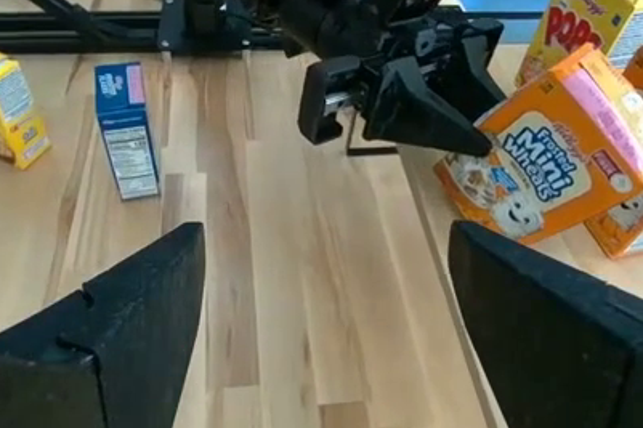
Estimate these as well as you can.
Which side should I shove the small blue box near (122, 117) from, right or left, so it slides out of the frame across the more distant side edge? Left.
After mirroring the image top-to-bottom, is the orange cereal box near (586, 146) on the right or left side? Right.
To blur out the part of the yellow box near (614, 8) for privacy, which half of the image should I blur, right or left? Right.
